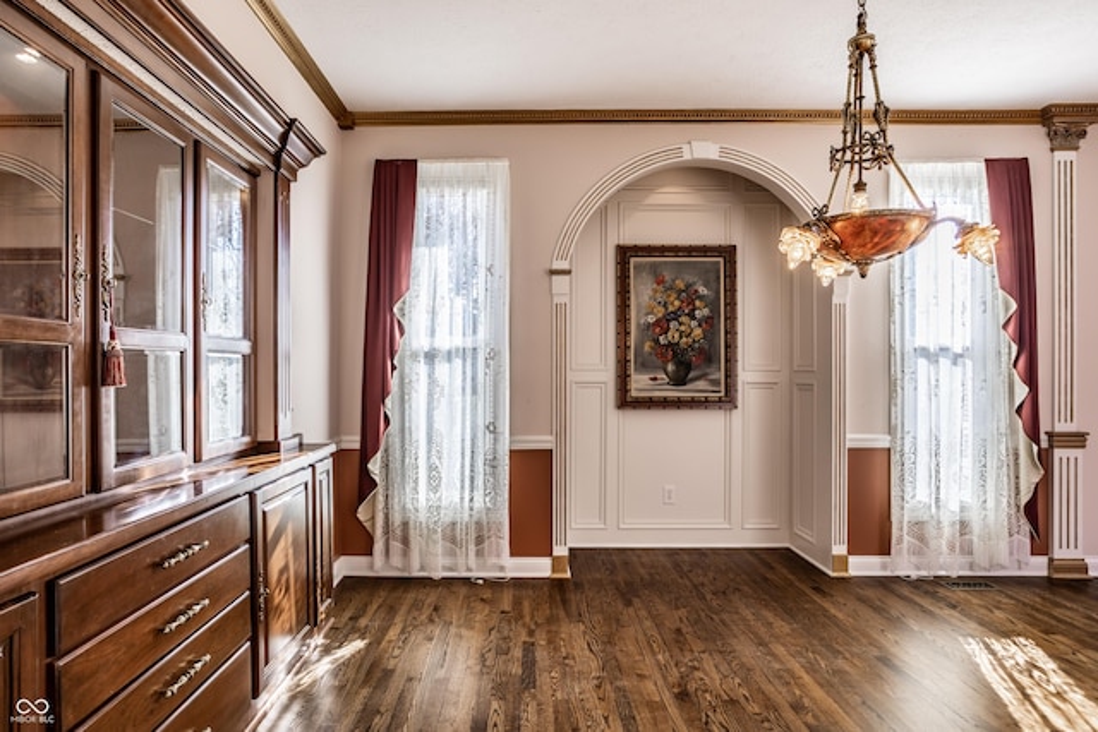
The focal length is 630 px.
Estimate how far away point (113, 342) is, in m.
1.852
